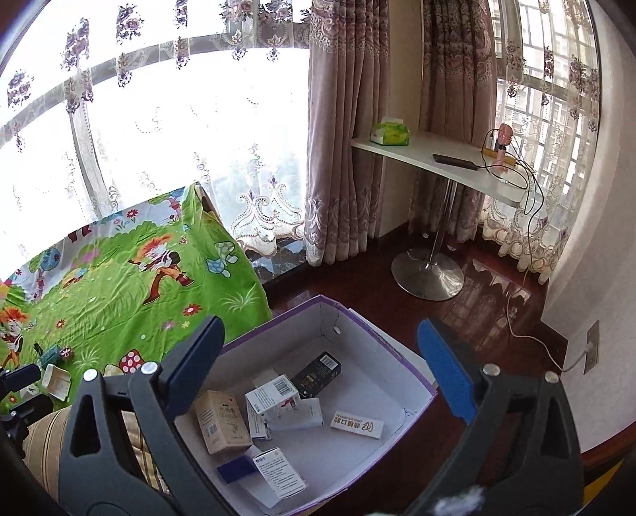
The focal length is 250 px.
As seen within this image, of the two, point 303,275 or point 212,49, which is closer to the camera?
point 212,49

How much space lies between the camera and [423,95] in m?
1.098

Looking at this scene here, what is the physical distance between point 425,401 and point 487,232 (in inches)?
56.33

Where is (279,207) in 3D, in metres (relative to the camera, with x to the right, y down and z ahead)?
(-0.206, -0.187, 1.155)

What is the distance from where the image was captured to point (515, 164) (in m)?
0.772

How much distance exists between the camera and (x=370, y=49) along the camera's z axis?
71.9 centimetres

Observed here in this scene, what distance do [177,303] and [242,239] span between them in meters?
0.719

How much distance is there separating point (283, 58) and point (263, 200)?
24.83 inches

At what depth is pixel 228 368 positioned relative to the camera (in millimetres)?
326

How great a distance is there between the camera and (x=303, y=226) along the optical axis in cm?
126.0

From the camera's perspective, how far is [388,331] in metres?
1.026

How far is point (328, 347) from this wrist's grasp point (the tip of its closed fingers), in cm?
33.6

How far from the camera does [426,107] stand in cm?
114.5

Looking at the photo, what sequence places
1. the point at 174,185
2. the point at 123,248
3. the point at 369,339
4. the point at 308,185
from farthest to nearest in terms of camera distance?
1. the point at 308,185
2. the point at 174,185
3. the point at 123,248
4. the point at 369,339

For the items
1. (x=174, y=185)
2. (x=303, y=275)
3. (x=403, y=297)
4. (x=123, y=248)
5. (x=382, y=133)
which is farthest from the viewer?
(x=303, y=275)

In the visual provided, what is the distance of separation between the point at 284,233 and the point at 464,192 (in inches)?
42.46

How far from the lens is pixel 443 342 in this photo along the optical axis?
83 mm

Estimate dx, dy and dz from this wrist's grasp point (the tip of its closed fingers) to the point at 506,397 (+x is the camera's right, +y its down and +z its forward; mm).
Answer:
(55, 10, -82)

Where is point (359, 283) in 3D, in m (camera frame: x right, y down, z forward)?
(0.193, 0.196, 1.263)

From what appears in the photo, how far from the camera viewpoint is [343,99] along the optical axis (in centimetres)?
78.8

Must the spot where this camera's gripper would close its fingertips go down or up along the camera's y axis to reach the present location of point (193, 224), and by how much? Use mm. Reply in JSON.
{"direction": "up", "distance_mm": 91}

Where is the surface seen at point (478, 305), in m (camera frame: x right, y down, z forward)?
(0.843, 0.315, 1.097)

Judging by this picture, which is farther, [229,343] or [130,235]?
[130,235]

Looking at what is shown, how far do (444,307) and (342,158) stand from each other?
871 mm

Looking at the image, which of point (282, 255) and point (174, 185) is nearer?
point (174, 185)

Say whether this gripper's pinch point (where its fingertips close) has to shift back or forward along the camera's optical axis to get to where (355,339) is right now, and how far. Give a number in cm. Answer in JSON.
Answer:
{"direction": "forward", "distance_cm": 24.3}

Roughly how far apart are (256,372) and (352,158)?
0.919m
